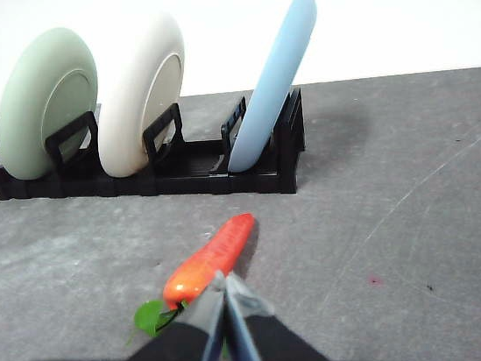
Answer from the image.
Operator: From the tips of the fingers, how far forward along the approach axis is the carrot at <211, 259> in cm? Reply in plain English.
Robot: Roughly 15.3 centimeters ahead of the tips.
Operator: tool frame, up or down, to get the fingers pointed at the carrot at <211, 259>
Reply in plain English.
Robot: Shift down.
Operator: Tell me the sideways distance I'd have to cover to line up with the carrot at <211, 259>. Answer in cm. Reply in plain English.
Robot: Roughly 1.1 centimeters left.
